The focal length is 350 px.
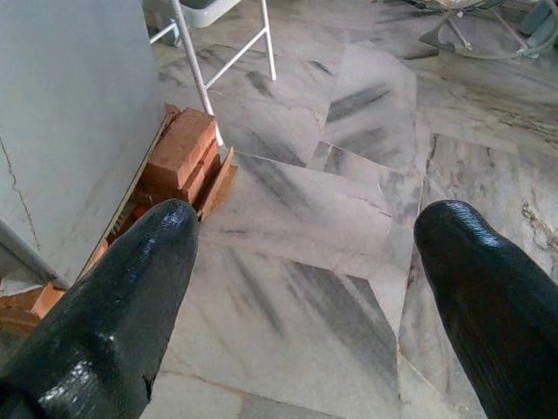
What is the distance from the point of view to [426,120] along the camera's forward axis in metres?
1.30

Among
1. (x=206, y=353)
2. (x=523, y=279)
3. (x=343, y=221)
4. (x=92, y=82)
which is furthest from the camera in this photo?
(x=343, y=221)

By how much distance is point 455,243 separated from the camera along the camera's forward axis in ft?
0.27

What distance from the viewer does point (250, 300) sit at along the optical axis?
2.761 feet

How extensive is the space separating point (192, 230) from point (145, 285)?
0.03 meters

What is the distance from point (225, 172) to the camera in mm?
963

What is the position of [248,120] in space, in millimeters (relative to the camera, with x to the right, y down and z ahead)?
(-99, -286, 1197)

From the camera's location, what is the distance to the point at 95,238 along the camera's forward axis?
2.027 ft

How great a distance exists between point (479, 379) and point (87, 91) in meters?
0.59

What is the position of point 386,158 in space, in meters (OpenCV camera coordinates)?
(0.352, -0.155, 1.159)

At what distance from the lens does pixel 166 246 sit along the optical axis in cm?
7.8

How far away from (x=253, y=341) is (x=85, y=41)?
642 millimetres

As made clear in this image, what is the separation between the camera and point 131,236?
76 mm

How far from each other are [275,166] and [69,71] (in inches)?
26.30

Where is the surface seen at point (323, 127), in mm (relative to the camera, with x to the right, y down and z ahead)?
(152, -270, 1216)

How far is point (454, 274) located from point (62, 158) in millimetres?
546

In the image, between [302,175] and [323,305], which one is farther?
[302,175]

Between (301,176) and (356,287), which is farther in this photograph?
(301,176)

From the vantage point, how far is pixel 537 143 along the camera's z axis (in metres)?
1.29

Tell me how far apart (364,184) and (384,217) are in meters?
0.12

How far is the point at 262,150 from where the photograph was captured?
44.13 inches

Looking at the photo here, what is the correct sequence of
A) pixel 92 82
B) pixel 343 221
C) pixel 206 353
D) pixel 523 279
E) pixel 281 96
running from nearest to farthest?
1. pixel 523 279
2. pixel 92 82
3. pixel 206 353
4. pixel 343 221
5. pixel 281 96

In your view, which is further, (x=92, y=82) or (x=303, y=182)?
(x=303, y=182)
